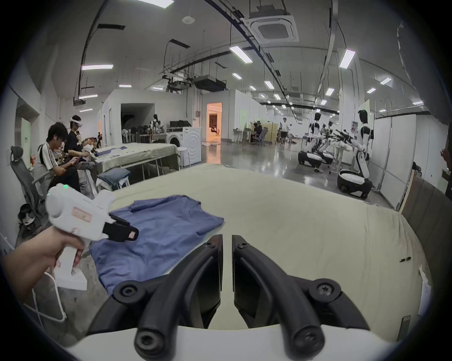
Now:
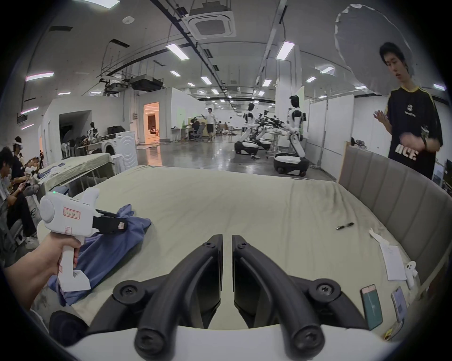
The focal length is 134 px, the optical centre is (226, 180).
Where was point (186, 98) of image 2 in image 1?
[249, 102]
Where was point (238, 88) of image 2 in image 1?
[300, 95]
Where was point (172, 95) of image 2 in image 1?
[236, 97]
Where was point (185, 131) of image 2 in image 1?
[246, 134]
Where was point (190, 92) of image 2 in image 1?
[251, 95]
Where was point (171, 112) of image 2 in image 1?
[234, 114]
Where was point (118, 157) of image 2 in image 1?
[184, 150]
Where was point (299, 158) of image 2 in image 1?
[363, 179]
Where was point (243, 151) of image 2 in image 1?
[306, 162]
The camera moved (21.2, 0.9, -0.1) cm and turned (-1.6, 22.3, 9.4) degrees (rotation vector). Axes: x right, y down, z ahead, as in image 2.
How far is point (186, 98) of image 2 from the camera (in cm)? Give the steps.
Match in image 1: (249, 102)
Lens distortion: too large to triangulate
Estimated depth ≈ 705.7 cm
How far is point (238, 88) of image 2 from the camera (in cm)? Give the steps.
Match in image 1: (300, 95)
Lens distortion: too large to triangulate
Estimated depth ≈ 714.2 cm
